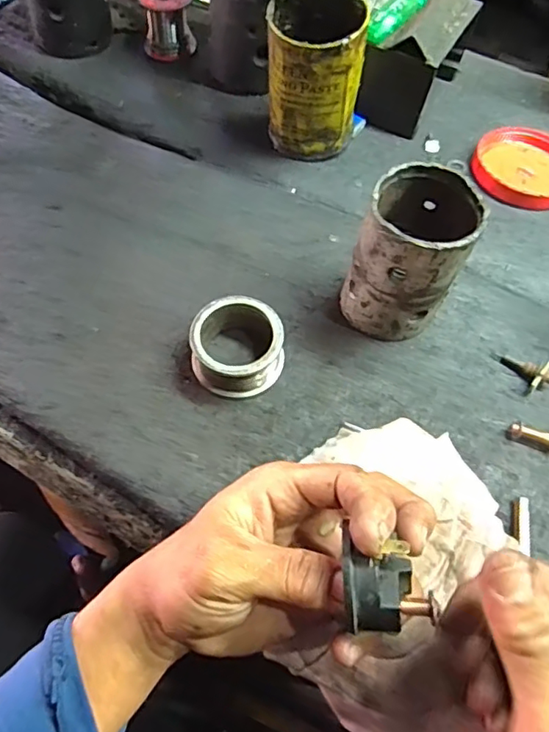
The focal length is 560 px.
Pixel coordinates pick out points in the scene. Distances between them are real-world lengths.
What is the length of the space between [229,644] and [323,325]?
0.725 ft

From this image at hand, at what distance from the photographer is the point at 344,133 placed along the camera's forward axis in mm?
478

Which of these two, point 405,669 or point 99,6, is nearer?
point 405,669

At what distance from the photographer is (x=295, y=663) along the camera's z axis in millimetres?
312

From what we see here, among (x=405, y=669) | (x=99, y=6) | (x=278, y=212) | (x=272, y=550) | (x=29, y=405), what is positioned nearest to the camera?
(x=272, y=550)

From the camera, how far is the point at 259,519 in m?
0.275

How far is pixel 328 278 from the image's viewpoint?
17.08 inches

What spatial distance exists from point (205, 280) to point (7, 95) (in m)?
0.296

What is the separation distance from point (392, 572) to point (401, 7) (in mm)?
462

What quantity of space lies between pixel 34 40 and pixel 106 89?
0.361 feet

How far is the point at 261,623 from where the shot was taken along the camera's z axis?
281 mm

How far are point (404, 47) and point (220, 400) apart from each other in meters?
0.331

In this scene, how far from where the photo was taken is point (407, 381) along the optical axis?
1.296 feet

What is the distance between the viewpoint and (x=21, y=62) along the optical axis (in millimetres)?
551

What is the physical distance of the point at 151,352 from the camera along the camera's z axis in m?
0.396

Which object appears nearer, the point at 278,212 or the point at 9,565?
the point at 278,212

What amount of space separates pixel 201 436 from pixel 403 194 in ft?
0.687

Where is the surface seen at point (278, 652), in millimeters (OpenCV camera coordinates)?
(2, 157, 314)

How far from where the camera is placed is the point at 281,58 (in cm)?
41.1

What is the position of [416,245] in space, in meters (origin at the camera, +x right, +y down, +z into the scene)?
(0.079, -0.068, 0.318)

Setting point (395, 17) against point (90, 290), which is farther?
point (395, 17)

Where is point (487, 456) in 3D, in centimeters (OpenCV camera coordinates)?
(13.7, 5.8, 37.3)

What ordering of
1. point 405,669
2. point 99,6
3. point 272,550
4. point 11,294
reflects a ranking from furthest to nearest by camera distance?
point 99,6 → point 11,294 → point 405,669 → point 272,550
